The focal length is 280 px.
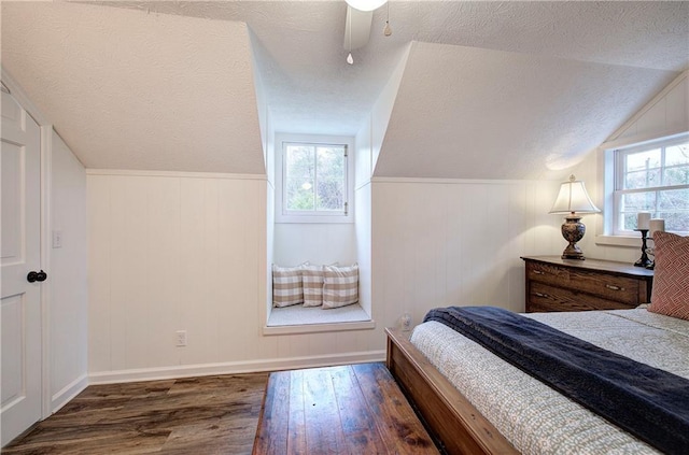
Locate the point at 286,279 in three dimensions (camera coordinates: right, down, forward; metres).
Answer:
(-0.56, 0.50, 2.69)

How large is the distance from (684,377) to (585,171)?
239 cm

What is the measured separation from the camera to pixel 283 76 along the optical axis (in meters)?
1.92

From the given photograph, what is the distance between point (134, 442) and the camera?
4.98 feet

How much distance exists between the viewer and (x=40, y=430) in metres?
1.61

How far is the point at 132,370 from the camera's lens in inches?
83.0

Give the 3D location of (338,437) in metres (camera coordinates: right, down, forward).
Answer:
(-0.02, 0.76, 1.00)

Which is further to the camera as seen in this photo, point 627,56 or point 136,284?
point 136,284

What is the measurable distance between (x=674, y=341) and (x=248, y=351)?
244 centimetres

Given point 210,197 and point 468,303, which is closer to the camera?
point 210,197

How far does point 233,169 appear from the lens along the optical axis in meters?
2.20

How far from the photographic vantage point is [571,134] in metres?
2.29

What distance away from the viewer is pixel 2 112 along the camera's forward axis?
150 centimetres

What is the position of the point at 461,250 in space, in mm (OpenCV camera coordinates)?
(1102, 213, 2609)

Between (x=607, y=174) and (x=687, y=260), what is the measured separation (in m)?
1.46

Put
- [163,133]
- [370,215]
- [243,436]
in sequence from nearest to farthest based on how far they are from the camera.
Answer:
[243,436], [163,133], [370,215]

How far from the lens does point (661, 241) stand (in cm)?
145

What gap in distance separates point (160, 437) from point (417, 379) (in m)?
1.49

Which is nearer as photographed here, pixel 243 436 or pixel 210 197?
pixel 243 436

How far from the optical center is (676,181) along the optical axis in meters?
2.05

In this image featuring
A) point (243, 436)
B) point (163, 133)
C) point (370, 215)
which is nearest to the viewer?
point (243, 436)

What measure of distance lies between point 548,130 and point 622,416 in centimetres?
223

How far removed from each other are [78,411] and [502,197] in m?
3.66
